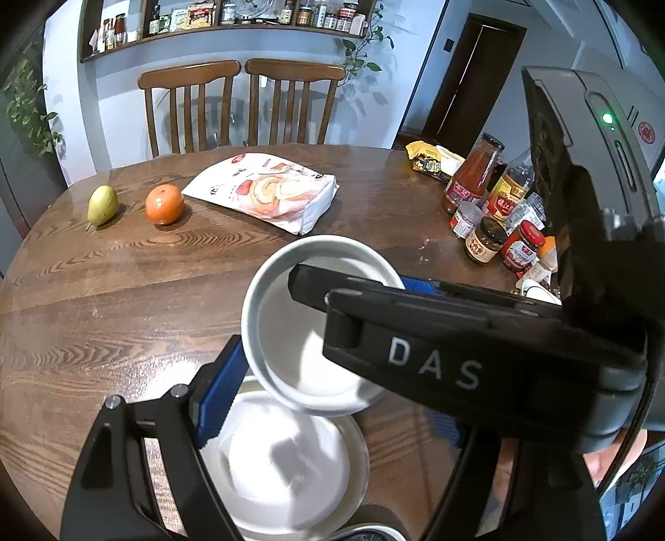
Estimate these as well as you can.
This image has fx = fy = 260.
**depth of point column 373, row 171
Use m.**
0.510 m

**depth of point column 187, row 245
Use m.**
0.298 m

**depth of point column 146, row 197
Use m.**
0.334 m

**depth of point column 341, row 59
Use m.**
0.933 m

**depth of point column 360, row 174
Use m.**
0.487 m

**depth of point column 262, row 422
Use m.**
0.185 m

